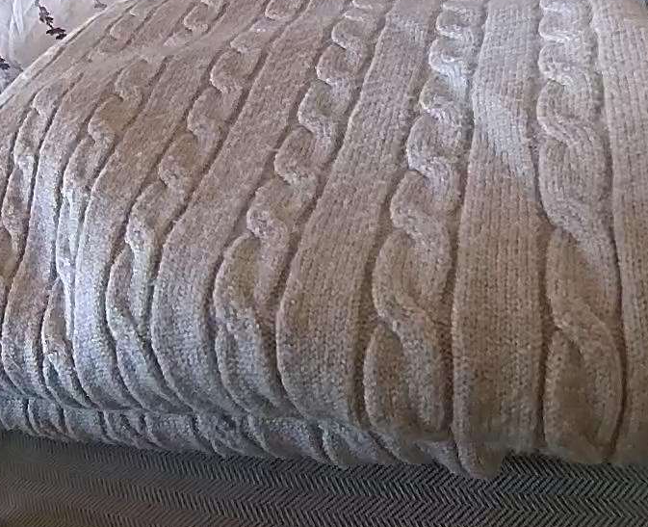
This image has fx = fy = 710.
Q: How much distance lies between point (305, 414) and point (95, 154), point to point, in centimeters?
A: 6.3 cm
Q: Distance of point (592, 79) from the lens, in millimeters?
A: 101 mm
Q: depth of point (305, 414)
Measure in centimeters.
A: 10.8 cm
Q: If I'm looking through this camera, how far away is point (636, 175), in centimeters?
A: 8.5 cm
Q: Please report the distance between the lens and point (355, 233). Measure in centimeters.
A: 9.9 cm
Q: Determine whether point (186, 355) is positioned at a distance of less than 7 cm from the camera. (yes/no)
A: no
